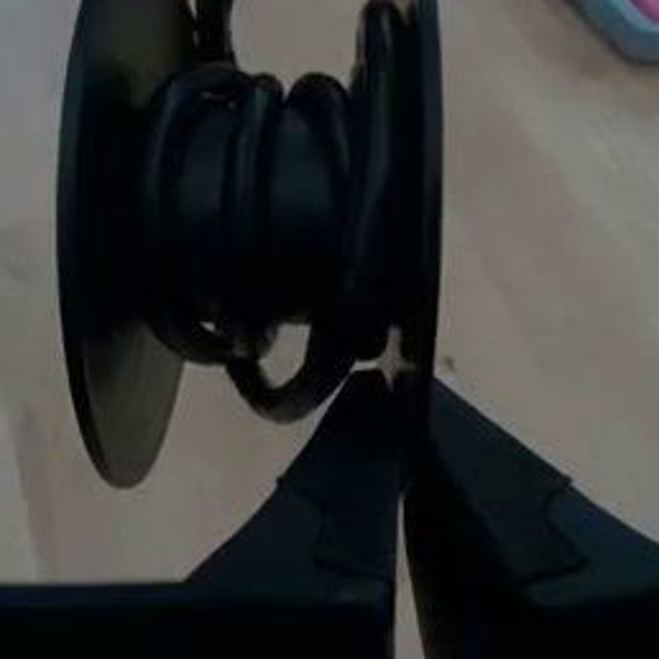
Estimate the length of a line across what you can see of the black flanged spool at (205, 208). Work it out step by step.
True size ≈ 4.4 cm
Edge pixels: (60, 208), (440, 208)
Size in pixels = 440 − 60 = 380 px
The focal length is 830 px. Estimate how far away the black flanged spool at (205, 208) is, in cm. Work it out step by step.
Distance = focal length × true size / size in pixels = 830 × 4.4 / 380 = 9.6 cm
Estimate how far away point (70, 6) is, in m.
0.384
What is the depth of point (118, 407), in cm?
10.6
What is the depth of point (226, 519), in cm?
25.9
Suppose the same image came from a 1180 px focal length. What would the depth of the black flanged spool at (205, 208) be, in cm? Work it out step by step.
Distance = focal length × true size / size in pixels = 1180 × 4.4 / 380 = 13.7 cm
